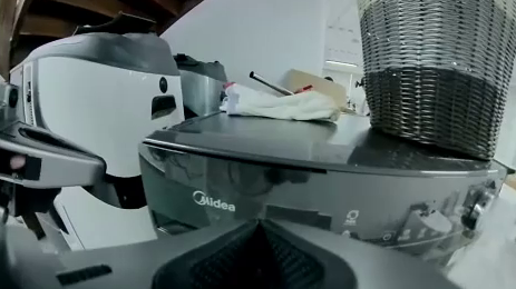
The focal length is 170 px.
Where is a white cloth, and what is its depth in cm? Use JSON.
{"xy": [311, 106], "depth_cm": 37.8}
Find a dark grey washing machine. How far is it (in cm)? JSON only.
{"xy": [346, 178], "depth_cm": 13.9}
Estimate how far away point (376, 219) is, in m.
0.140
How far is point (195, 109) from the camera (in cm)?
104.4
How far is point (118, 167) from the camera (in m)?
0.363
